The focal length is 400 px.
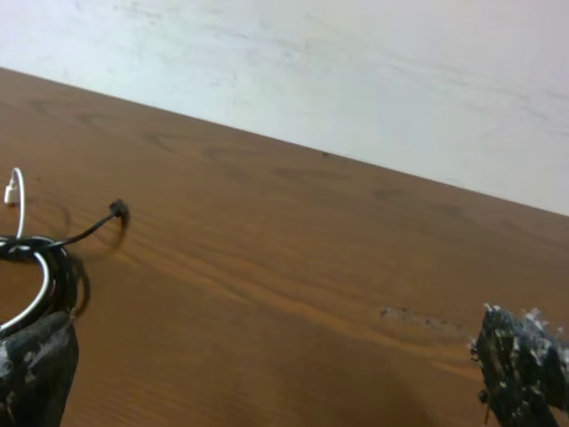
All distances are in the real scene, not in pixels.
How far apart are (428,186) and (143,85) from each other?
1.523 feet

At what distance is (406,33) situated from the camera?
20.15 inches

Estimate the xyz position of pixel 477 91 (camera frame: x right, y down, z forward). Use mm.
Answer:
(249, -157, 524)

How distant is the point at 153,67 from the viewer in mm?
614

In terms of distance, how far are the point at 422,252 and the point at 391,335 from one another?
0.13 meters

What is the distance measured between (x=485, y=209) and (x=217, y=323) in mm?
407

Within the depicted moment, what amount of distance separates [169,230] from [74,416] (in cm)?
19.1

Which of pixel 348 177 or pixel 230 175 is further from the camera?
pixel 348 177

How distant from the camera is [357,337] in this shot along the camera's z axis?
0.32m

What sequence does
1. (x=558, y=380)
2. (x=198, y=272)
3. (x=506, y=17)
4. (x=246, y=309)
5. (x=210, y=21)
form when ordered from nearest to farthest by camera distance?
(x=558, y=380) < (x=246, y=309) < (x=198, y=272) < (x=506, y=17) < (x=210, y=21)

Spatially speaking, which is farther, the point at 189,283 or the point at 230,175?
the point at 230,175

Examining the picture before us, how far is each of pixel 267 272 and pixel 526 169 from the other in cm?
41.1

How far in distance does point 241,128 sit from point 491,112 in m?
0.35

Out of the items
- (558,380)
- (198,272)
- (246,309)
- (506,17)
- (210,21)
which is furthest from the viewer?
(210,21)

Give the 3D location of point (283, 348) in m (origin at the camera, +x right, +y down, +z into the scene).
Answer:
(-0.001, 0.099, 0.296)

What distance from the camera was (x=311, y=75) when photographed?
1.845 feet

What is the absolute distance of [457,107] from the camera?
53.8cm

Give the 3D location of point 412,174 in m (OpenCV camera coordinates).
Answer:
(0.188, -0.057, 0.594)

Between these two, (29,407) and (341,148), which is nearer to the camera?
(29,407)

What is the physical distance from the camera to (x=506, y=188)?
572 millimetres

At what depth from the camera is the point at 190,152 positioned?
0.54 m

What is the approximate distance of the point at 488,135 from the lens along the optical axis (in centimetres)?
54.5

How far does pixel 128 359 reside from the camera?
0.27m
